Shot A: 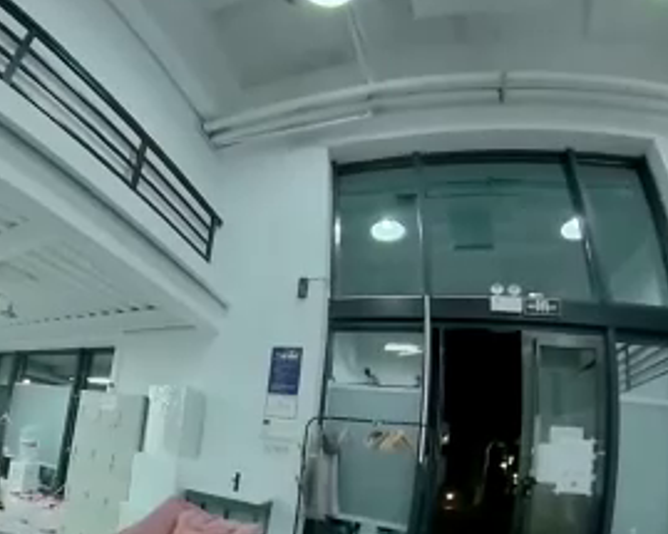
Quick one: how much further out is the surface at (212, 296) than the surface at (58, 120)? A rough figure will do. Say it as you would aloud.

One hundred thirty-five centimetres.

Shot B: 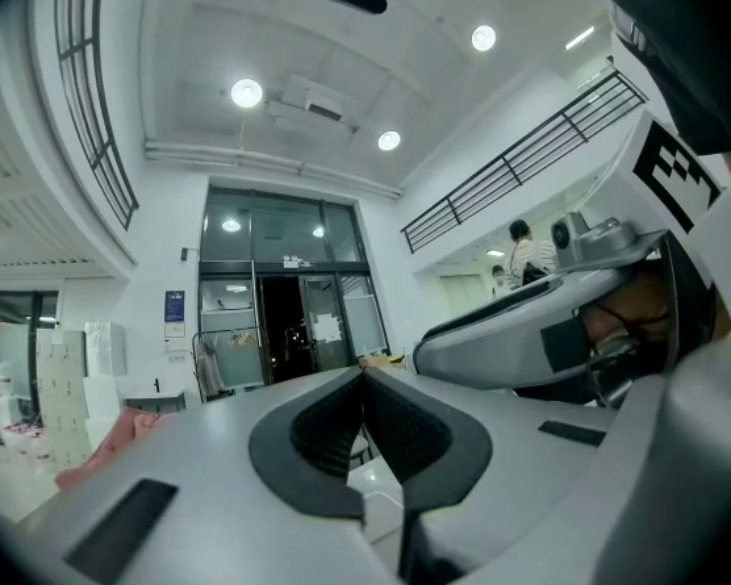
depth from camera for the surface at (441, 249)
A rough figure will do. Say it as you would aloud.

Four hundred fifty centimetres.

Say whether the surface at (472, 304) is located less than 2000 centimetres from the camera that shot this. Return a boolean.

True

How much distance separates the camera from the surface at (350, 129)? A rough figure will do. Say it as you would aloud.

Three hundred eighty-seven centimetres.

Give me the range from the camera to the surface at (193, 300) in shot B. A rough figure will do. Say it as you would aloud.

Two hundred thirty-seven centimetres.

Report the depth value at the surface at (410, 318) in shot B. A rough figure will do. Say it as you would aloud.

Four hundred seventy-one centimetres.

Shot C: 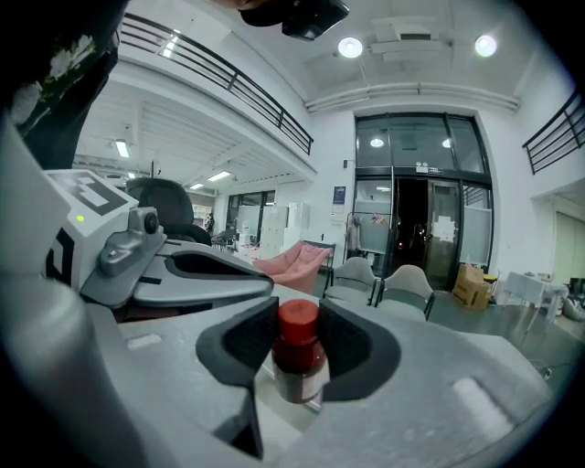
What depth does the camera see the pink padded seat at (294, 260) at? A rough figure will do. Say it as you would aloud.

One hundred seventy-four centimetres.

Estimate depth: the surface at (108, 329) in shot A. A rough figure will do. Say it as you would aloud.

Three hundred ninety-five centimetres.

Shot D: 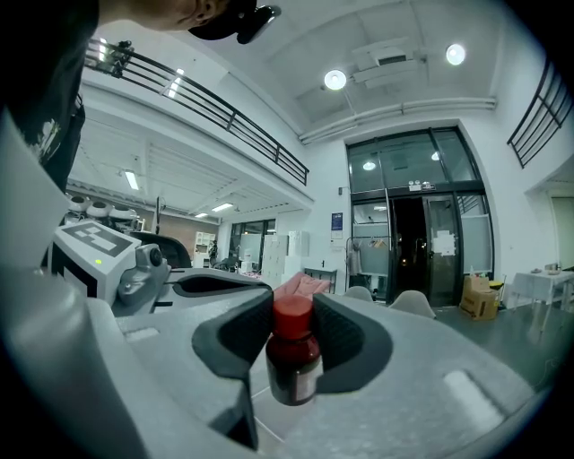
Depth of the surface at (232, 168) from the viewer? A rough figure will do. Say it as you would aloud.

Two hundred centimetres.

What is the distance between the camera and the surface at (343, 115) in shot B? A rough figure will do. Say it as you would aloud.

Three hundred eleven centimetres.

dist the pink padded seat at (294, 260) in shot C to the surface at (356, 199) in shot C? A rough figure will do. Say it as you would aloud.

Two hundred fifty-one centimetres.

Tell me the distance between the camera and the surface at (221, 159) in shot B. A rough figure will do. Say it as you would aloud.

Two hundred seventy-five centimetres.

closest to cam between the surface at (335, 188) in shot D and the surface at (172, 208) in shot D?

The surface at (335, 188) in shot D.

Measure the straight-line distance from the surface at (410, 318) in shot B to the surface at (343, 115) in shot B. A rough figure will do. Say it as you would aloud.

Four hundred seventy-eight centimetres.

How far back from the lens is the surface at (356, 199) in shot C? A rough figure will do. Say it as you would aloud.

Three hundred thirty-two centimetres.

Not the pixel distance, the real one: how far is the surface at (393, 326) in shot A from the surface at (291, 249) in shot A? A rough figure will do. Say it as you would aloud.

One hundred twenty-five centimetres.

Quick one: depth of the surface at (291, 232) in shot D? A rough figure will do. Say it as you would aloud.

Three hundred sixty-six centimetres.

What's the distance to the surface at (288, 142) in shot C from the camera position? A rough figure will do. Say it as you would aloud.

Two hundred forty-six centimetres.

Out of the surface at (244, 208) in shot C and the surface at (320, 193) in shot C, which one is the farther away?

The surface at (244, 208) in shot C.

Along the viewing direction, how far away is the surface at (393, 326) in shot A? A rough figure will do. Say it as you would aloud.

Three hundred seventy-six centimetres.

